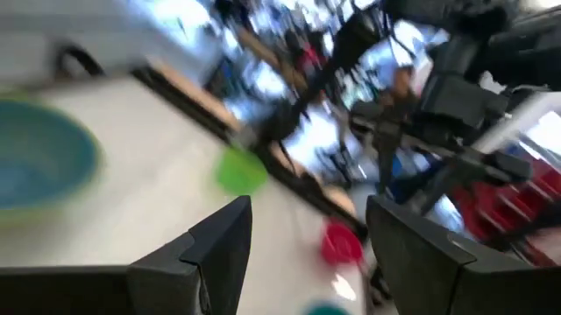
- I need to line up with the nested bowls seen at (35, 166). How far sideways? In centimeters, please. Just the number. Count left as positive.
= 32.4
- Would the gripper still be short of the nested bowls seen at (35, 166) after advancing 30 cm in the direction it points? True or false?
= False.
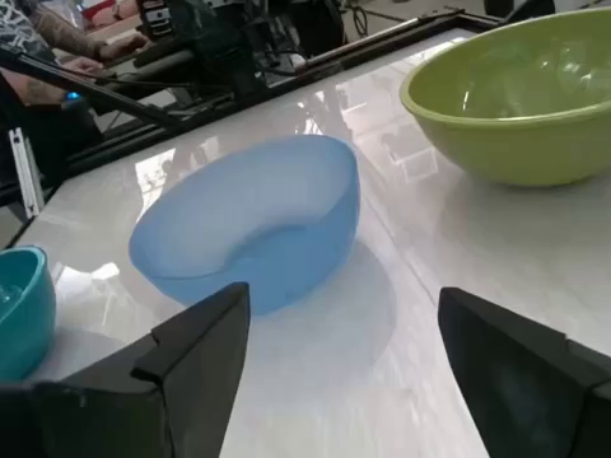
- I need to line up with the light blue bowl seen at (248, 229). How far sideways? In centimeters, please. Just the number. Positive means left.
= 6.0
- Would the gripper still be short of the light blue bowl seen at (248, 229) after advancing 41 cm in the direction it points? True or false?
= False.
